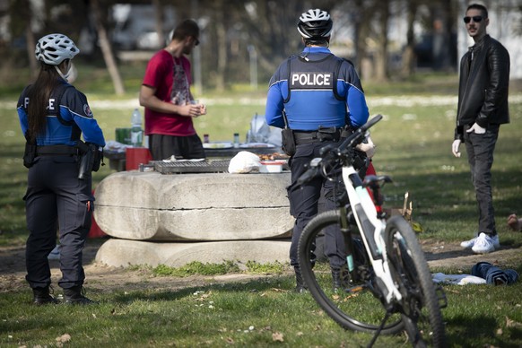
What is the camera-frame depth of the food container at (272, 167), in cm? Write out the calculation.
Edge pixels: (260, 166), (283, 166)
Actual size across the view ≈ 21.4 cm
Apparent size = 283 − 260 = 23 px
Focal length ≈ 1950 px
Distance = focal length × actual size / apparent size = 1950 × 21.4 / 23 = 1814.3 cm
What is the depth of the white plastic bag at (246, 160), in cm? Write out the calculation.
Edge pixels: (228, 164), (261, 164)
Actual size across the view ≈ 29.8 cm
Apparent size = 261 − 228 = 33 px
Distance = focal length × actual size / apparent size = 1950 × 29.8 / 33 = 1760.9 cm
